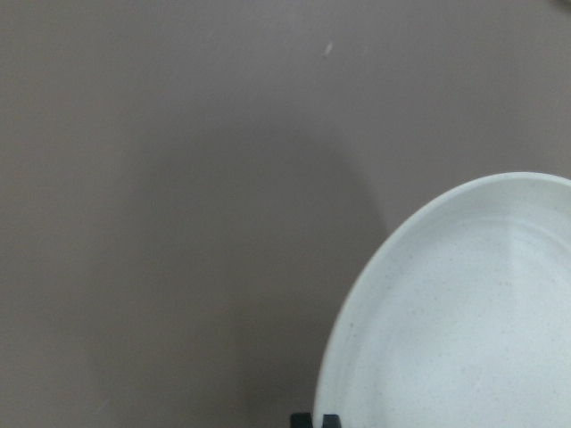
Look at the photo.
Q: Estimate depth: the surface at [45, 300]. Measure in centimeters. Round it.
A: I'd estimate 18 cm.
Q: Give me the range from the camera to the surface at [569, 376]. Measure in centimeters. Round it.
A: 20 cm.
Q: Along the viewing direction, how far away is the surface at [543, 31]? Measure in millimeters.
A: It's about 345 mm away.
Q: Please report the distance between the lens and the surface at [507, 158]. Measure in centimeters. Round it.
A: Roughly 32 cm from the viewpoint.
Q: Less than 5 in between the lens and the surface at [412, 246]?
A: no
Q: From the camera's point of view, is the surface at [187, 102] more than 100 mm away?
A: yes
